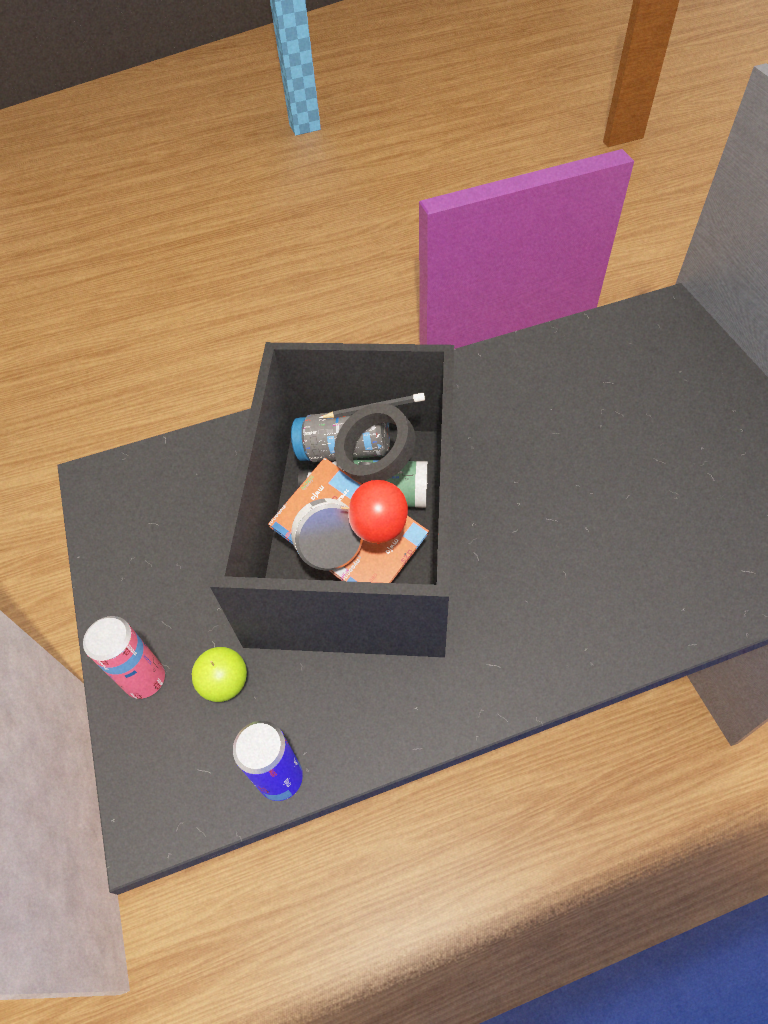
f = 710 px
> Quick sanity check: the spot at (695, 185) more than 200 cm out from the camera?
[A] Yes
[B] No
[A]
> camera to the jar at (323, 436) distance pls
[A] 52.8 cm
[B] 96.7 cm
[B]
> What depth does the camera see the can at (268, 760) at?
[A] 70.6 cm
[B] 114.1 cm
[C] 43.6 cm
[A]
> Which lies at a shorter distance from the camera: the spot at (350, 181) or the spot at (294, 422)?
[A] the spot at (294, 422)
[B] the spot at (350, 181)
[A]
> Along the viewing direction, how far away is the spot at (696, 339)?
[A] 50.1 cm
[B] 118.4 cm
[C] 182.1 cm
[D] 77.1 cm
[B]
> For the spot at (296, 789) and the spot at (19, 1015), whose distance to the camera is larger?
[A] the spot at (19, 1015)
[B] the spot at (296, 789)
[A]
> The spot at (534, 534) — depth?
[A] 54.3 cm
[B] 99.1 cm
[C] 29.8 cm
[D] 16.3 cm
[B]
